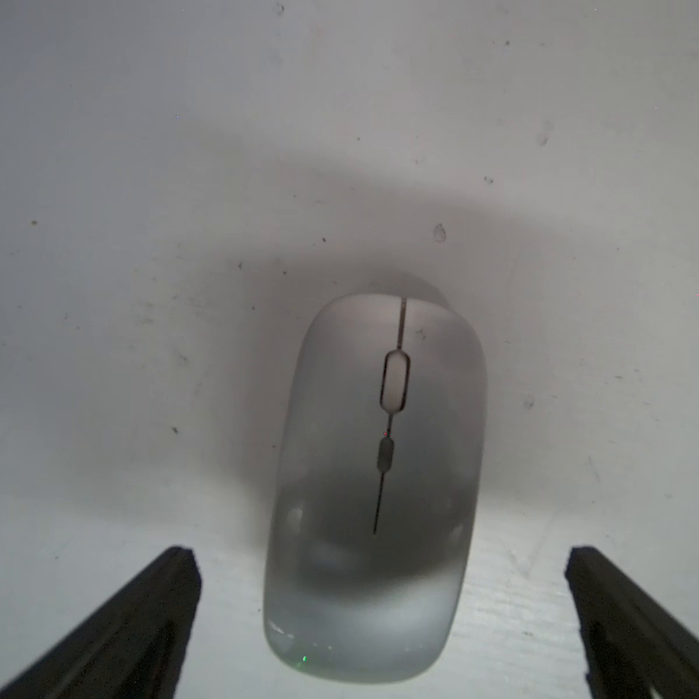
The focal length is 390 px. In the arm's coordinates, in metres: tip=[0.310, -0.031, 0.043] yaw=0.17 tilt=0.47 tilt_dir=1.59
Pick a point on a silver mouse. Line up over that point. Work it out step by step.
Silver mouse: at (378, 473)
Spot straight below the gripper: (383, 549)
Error right in the picture ≈ -0.002 m
Error up in the picture ≈ 0.019 m
Picture right, in the arm's axes = (cos(yaw), sin(yaw)) = (cos(0.17), sin(0.17)) = (0.986, 0.169)
Picture up, in the arm's axes = (-sin(yaw), cos(yaw)) = (-0.169, 0.986)
Move = error right × picture right + error up × picture up = -0.002 × (0.986, 0.169) + 0.019 × (-0.169, 0.986) = (-0.005, 0.018) m
Target = tip + move = (0.310, -0.031) + (-0.005, 0.018) = (0.305, -0.013) m
Length of the move = √((-0.005)² + 0.018²) = 0.019 m
Lined up to begin with (within 0.02 m)? 0.019 < 0.02, so yes
